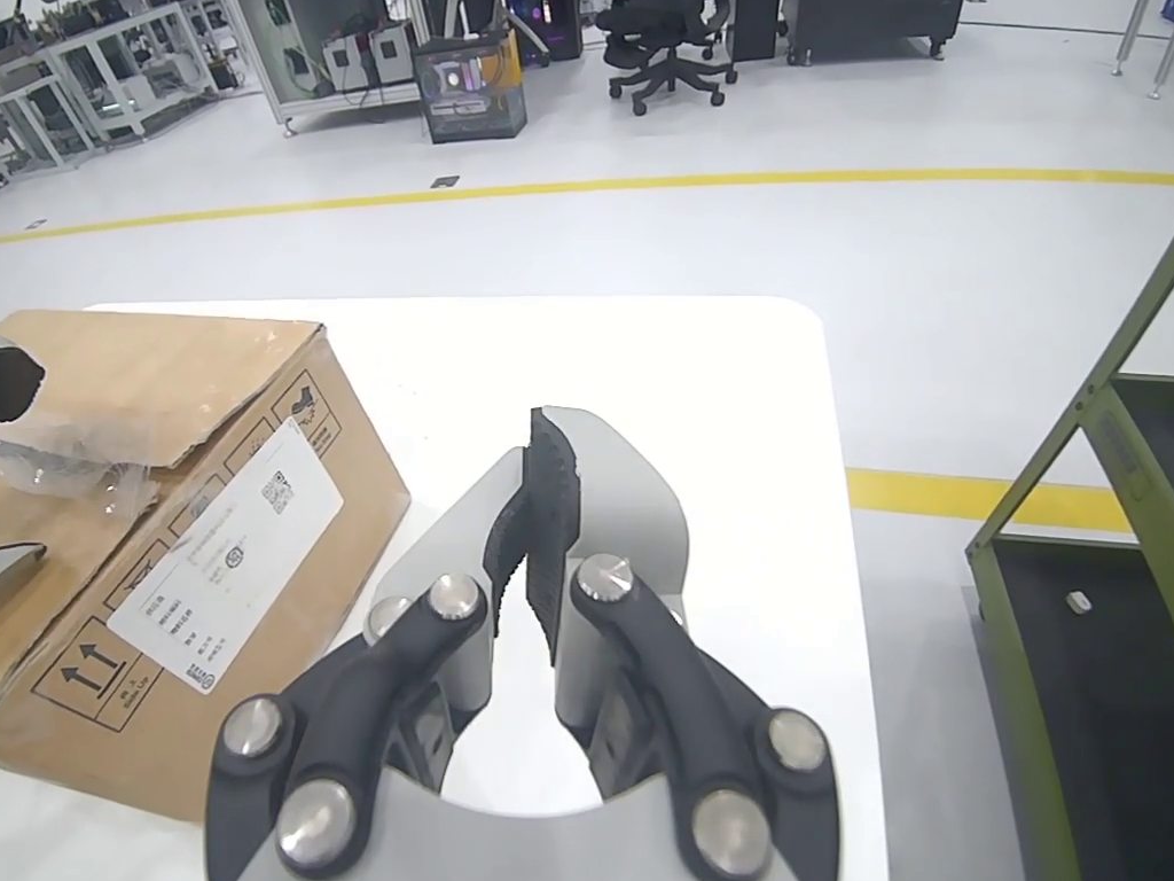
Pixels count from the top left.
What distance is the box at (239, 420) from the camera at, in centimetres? 27.0cm
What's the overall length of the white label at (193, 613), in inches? 4.9in
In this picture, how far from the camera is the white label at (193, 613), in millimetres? 257mm
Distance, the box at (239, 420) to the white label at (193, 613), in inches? 3.7in
